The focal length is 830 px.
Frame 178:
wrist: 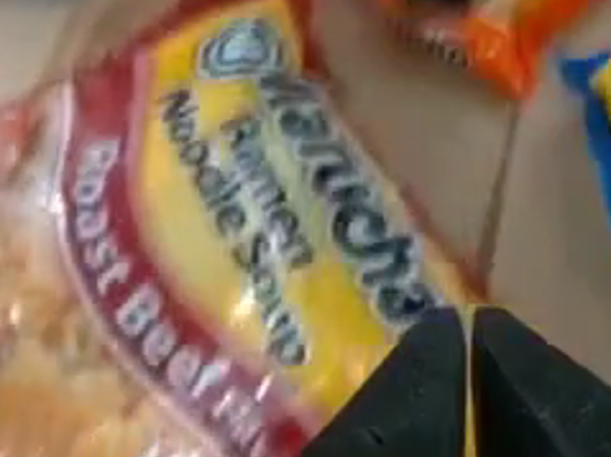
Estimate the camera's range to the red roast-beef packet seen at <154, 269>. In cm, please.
16.7cm
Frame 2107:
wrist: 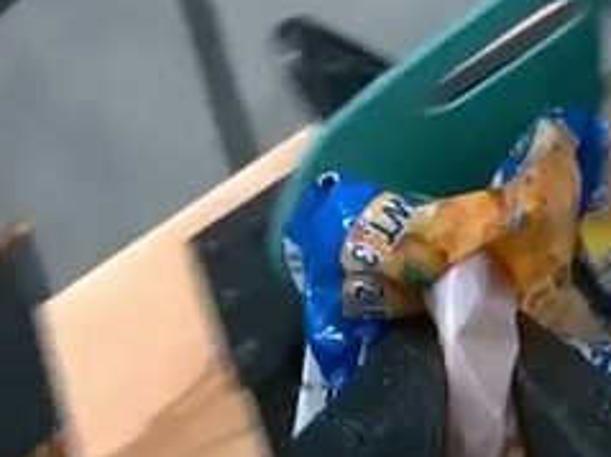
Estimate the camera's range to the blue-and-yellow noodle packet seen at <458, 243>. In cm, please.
9.7cm
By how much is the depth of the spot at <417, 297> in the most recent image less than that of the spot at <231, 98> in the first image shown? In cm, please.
8.1cm
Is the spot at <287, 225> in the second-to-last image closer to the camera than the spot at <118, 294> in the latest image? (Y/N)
Y
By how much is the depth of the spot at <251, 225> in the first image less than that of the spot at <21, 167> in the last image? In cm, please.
163.5cm
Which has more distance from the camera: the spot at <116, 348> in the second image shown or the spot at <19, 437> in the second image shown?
the spot at <19, 437> in the second image shown
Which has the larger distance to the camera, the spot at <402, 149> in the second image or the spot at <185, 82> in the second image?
the spot at <185, 82> in the second image
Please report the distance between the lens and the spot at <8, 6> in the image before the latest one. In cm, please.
26.8cm
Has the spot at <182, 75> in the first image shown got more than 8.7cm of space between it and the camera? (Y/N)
Y
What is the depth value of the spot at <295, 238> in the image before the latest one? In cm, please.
16.3cm
